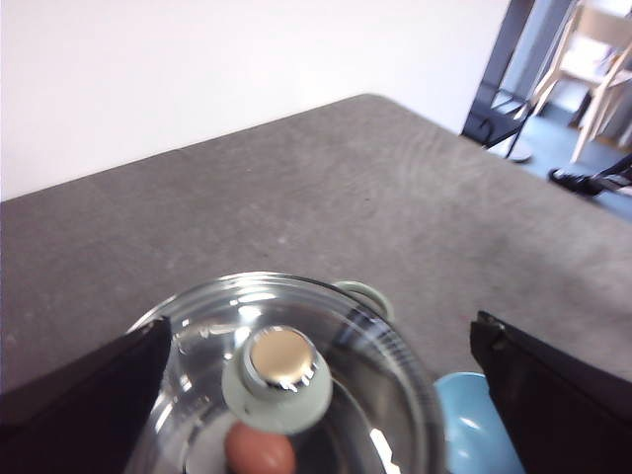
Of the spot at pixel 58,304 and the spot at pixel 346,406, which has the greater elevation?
The spot at pixel 346,406 is higher.

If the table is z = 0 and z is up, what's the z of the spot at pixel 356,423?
Its height is 0.049 m.

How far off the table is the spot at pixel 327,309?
Its height is 0.125 m.

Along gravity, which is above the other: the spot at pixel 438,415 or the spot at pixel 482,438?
The spot at pixel 438,415 is higher.

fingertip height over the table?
The tips are 0.324 m up.

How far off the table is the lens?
The camera is at 0.431 m.

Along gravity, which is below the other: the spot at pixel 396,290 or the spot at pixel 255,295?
It's the spot at pixel 396,290.

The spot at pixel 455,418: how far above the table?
It's 0.019 m up.

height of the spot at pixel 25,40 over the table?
Its height is 0.205 m.

